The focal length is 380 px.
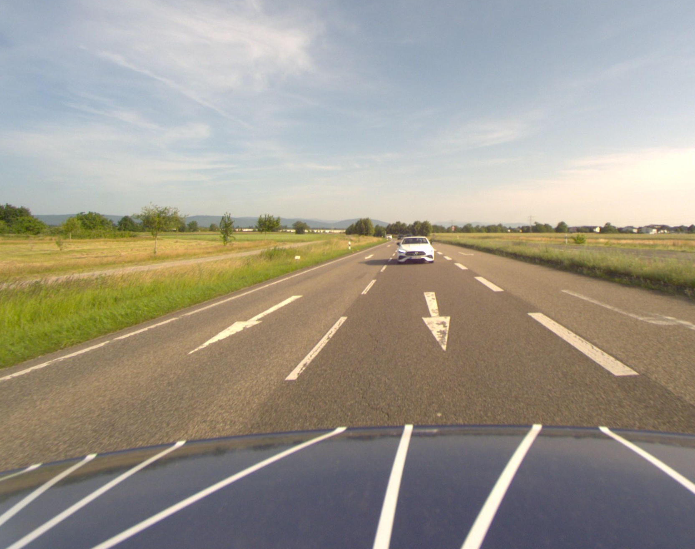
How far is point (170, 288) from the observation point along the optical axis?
12.9 m

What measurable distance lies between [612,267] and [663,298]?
3.33m

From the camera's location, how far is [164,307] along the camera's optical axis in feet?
32.3

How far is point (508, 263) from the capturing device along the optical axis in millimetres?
17398

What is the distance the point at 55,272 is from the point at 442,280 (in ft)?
75.9

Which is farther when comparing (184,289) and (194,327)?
(184,289)

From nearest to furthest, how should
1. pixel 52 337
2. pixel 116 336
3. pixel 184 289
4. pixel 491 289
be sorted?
1. pixel 52 337
2. pixel 116 336
3. pixel 491 289
4. pixel 184 289

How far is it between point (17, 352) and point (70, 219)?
284 feet

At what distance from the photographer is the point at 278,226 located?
63038 mm

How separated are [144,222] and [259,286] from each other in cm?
2740

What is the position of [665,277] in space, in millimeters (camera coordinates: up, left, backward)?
(-135, -7921, -8357)

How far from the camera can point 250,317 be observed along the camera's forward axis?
8.81 metres

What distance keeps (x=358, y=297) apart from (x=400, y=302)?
143 cm

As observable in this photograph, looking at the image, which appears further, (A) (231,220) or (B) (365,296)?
(A) (231,220)

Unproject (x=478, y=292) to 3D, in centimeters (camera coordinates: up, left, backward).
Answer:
(-49, -364, -1008)

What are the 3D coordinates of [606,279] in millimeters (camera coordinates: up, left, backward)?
(-206, -7761, -10326)

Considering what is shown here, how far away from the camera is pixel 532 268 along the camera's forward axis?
1497 centimetres

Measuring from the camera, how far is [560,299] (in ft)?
27.4

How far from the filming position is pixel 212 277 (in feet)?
53.9

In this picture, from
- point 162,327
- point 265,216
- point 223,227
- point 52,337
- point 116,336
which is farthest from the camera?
point 265,216

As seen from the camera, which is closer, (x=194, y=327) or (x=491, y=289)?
(x=194, y=327)

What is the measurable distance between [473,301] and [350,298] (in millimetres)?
3235

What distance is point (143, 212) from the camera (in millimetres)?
35585
